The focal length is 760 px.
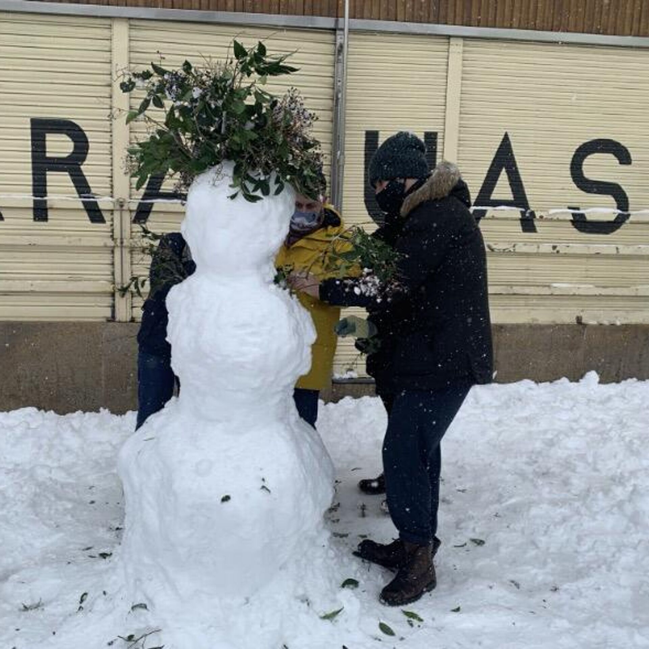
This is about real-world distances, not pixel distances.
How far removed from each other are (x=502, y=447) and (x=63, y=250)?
377cm

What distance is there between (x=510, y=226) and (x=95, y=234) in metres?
3.53

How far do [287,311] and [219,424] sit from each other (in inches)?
22.2

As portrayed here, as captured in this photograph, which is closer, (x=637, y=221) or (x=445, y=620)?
(x=445, y=620)

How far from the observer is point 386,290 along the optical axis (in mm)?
3389

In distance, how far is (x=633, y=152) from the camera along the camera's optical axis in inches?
268

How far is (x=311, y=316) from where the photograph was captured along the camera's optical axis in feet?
12.8

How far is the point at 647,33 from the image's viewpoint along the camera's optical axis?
6.60 meters

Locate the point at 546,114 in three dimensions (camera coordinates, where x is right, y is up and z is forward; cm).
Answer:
(193, 183, 662)

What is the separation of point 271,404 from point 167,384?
115 cm

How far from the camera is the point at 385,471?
3.57m

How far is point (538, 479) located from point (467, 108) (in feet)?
10.7

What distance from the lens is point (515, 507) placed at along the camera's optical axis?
14.8 feet

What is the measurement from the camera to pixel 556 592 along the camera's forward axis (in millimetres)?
3570

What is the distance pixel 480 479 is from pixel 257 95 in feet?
9.91

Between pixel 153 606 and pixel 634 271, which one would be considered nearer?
pixel 153 606

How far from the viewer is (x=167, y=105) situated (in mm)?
5926

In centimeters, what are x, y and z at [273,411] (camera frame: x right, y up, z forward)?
(-22, -38, 333)

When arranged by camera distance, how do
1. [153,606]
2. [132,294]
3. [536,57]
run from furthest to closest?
1. [536,57]
2. [132,294]
3. [153,606]

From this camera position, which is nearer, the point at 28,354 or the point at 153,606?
the point at 153,606

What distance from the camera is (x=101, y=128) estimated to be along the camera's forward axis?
6066 mm

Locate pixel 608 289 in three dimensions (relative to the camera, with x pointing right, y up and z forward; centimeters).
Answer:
(256, 31, 685)

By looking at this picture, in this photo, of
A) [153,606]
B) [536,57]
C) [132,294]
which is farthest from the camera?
[536,57]
